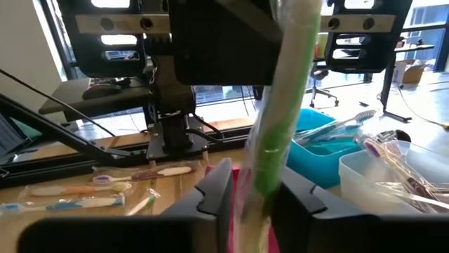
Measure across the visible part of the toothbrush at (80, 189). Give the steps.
Actual size ≈ 17.8 cm
Edges: (31, 192), (130, 186)
Size in pixels = √((130 − 31)² + (192 − 186)²) = 99 px
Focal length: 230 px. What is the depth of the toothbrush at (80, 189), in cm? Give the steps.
Depth = focal length × actual size / size in pixels = 230 × 17.8 / 99 = 41.4 cm
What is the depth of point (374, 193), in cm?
26.0
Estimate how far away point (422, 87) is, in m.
3.497
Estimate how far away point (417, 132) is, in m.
2.203
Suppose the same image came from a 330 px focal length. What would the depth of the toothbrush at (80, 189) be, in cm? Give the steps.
Depth = focal length × actual size / size in pixels = 330 × 17.8 / 99 = 59.3 cm
